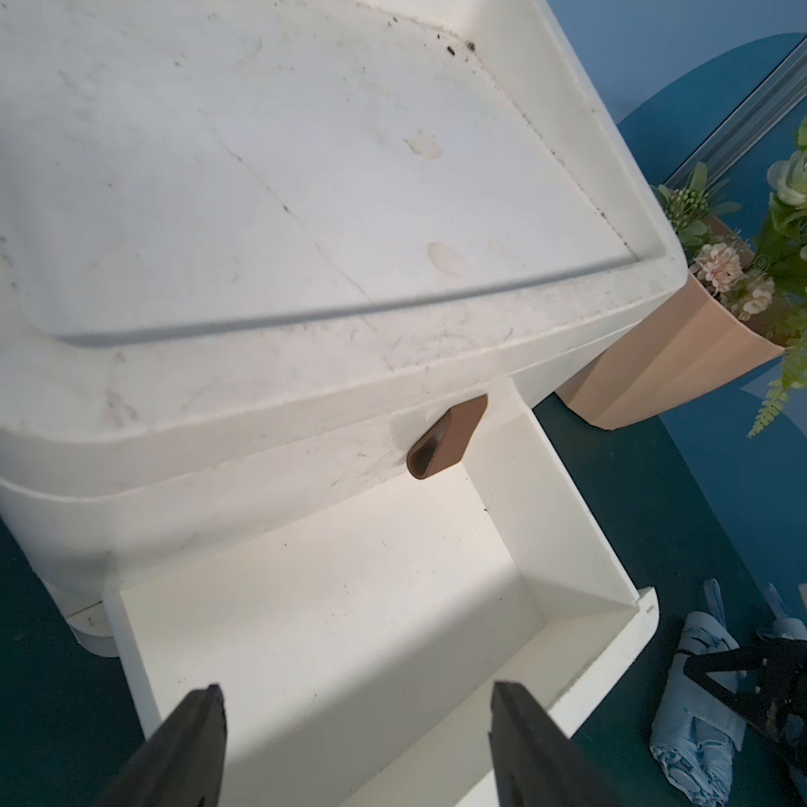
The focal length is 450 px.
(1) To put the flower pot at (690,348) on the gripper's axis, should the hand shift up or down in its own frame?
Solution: down
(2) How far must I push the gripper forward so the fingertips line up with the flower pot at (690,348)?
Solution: 0.331 meters
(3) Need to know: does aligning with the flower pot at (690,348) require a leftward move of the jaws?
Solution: no
